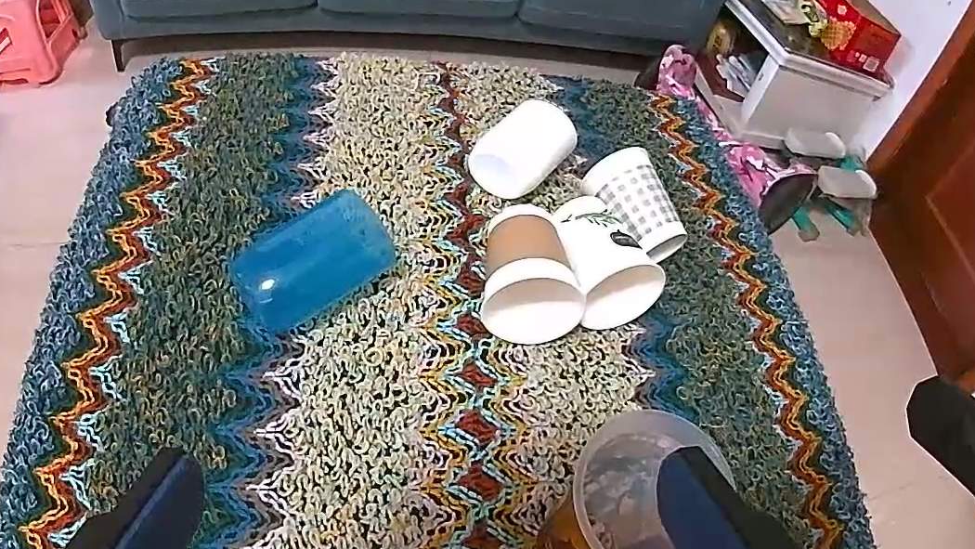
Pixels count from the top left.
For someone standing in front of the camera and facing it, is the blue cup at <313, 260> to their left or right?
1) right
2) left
1
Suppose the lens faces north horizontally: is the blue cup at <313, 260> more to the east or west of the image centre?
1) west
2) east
1
